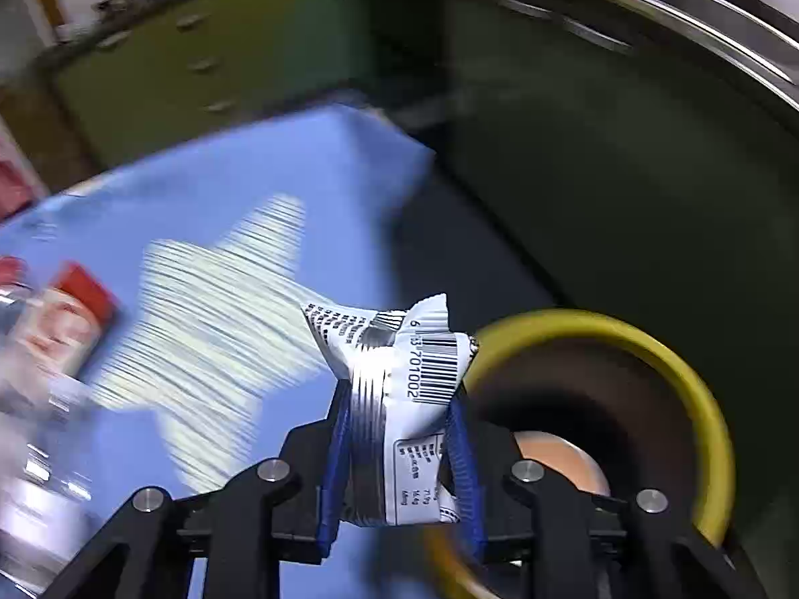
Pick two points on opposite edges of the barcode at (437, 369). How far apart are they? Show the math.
True span ≈ 2.0 cm
Edge pixels: (433, 403), (442, 334)
Apparent span = sqrt((442 - 433)^2 + (403 - 334)^2) = 70 px
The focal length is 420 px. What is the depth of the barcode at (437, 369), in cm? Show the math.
Depth = focal length * true span / apparent span = 420 * 2.0 / 70 = 12.0 cm
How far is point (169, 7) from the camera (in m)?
1.16
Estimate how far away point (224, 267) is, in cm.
29.7
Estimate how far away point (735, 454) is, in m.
0.56
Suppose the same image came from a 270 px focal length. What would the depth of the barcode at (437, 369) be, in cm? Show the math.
Depth = focal length * true span / apparent span = 270 * 2.0 / 70 = 7.7 cm
